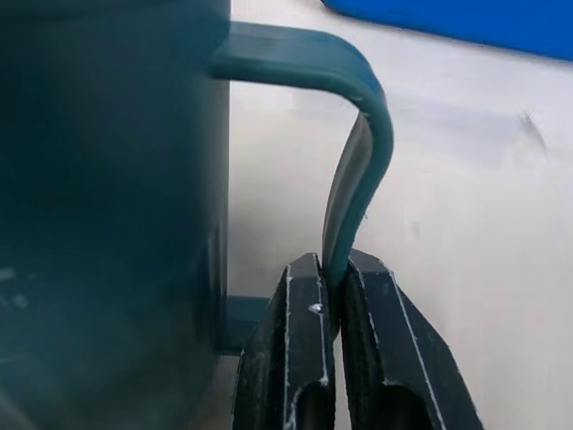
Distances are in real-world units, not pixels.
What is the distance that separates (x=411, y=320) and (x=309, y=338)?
0.060 feet

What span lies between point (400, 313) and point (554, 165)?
19.8cm

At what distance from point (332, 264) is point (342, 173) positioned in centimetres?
1.8

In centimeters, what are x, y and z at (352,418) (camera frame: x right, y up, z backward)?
(1.3, -3.9, -7.5)

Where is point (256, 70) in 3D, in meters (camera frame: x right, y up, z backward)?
(-0.005, 0.022, -0.061)

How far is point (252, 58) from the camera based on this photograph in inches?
2.39

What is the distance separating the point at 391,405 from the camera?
6.0 centimetres

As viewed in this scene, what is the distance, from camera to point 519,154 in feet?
0.71

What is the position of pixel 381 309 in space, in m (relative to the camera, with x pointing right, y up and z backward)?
(0.017, -0.016, -0.068)

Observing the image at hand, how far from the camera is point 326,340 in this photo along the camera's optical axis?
63 mm

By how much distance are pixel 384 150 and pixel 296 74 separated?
1.9 centimetres

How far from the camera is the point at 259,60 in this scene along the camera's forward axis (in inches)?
2.39

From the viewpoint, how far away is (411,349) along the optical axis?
0.06 metres

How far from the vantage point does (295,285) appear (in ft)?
0.24

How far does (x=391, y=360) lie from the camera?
6.0 centimetres

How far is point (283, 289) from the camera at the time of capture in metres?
0.07

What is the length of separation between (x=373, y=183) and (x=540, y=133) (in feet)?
0.71
